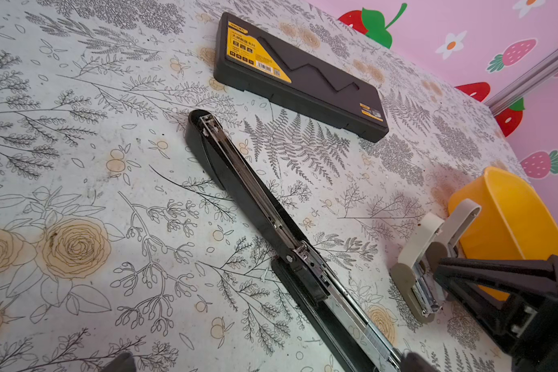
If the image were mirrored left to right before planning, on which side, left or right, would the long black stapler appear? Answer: Left
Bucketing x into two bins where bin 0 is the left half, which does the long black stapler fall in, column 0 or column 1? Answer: Column 1
